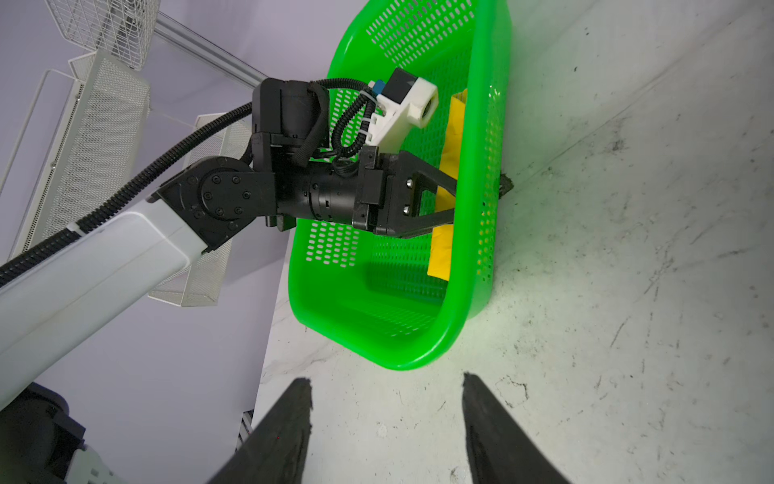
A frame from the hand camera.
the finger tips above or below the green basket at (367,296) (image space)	below
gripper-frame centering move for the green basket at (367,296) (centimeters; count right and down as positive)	(-1.6, 13.6)
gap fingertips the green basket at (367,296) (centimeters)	25.7
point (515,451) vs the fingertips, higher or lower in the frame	lower
